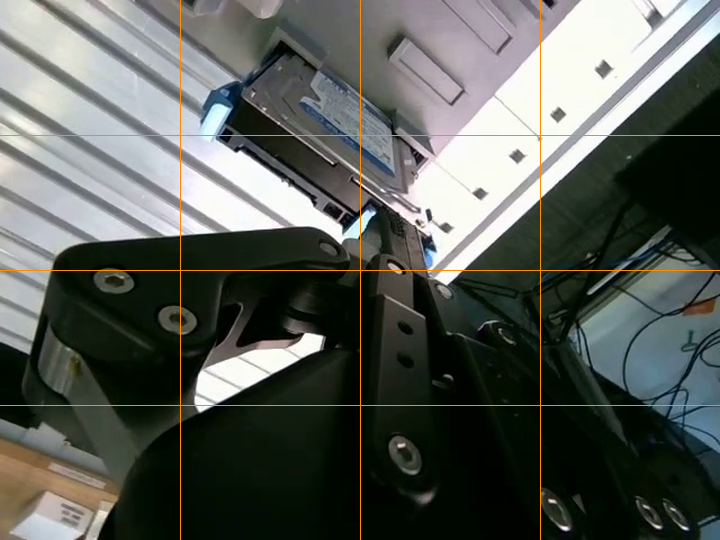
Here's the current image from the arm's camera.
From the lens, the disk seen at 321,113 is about 21.7 centimeters away.
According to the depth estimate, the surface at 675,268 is 121.1 centimeters from the camera.
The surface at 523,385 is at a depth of 10.9 centimeters.
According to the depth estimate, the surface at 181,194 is 36.3 centimeters from the camera.
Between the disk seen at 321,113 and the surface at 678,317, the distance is 148.0 centimeters.
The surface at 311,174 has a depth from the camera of 19.0 centimeters.
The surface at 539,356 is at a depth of 12.3 centimeters.
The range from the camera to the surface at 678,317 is 131.0 centimeters.
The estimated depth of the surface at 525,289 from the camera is 138.9 centimeters.
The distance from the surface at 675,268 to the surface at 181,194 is 132.4 centimeters.
